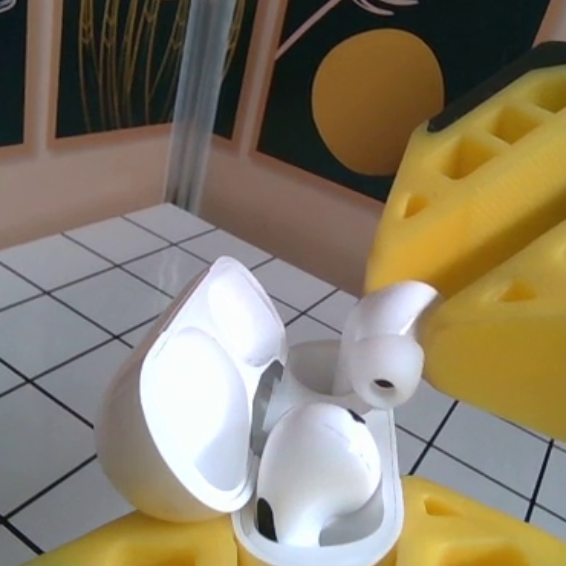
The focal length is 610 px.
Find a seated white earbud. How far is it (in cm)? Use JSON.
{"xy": [320, 471], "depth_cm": 7.2}
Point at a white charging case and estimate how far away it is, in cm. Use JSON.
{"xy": [195, 403], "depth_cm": 7.6}
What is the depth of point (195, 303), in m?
0.092
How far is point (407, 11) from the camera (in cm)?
70.6
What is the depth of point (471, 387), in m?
0.096
